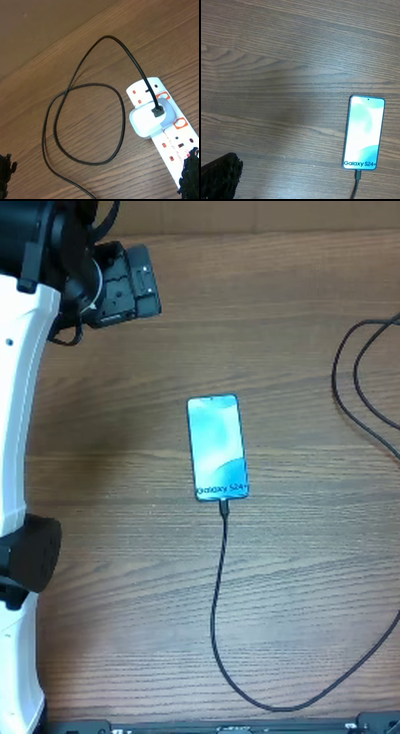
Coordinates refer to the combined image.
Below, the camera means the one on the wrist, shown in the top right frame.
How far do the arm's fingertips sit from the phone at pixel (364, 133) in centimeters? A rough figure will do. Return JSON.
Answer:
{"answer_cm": 30}
